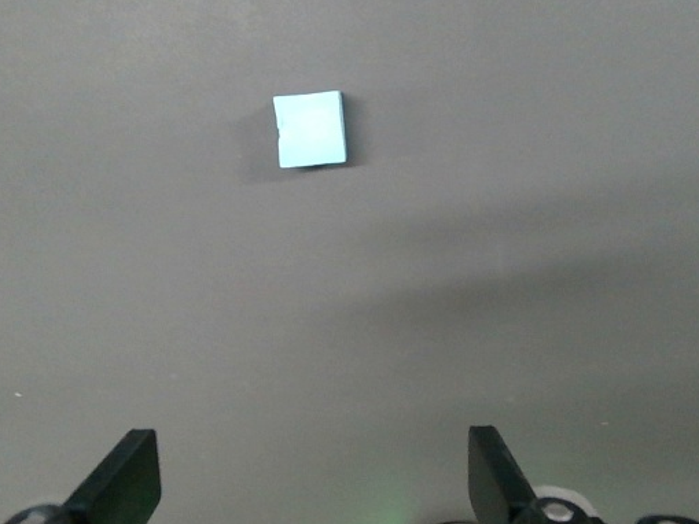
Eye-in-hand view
grip width for the blue block at (x=309, y=118): 6 centimeters
the blue block at (x=309, y=118) z distance from camera: 46 centimeters
